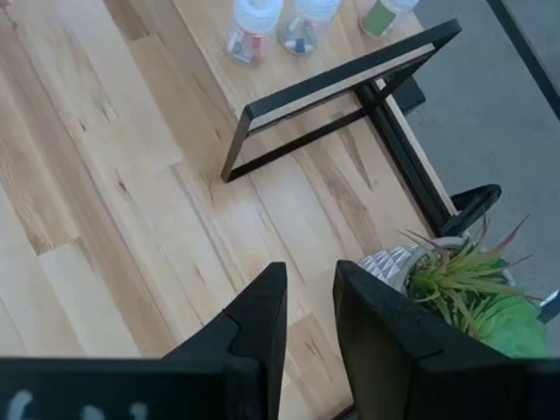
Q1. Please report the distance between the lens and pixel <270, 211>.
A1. 45.3 centimetres

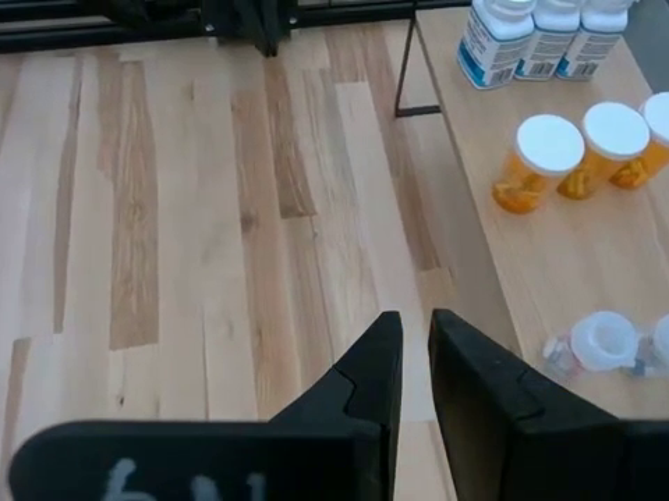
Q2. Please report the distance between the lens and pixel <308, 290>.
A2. 47.6 centimetres

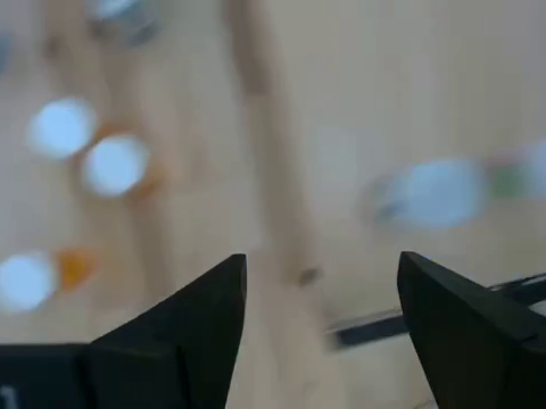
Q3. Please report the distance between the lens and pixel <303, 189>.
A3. 37.1 centimetres

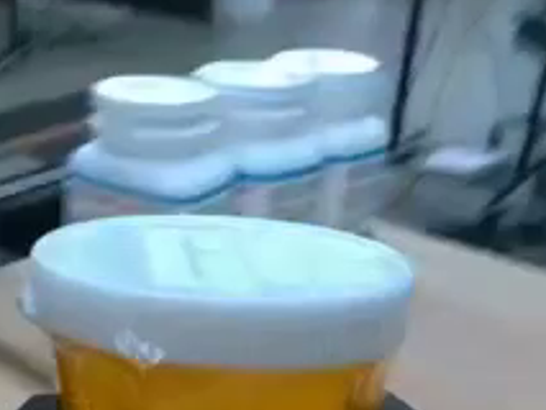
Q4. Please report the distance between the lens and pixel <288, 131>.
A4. 31.4 centimetres

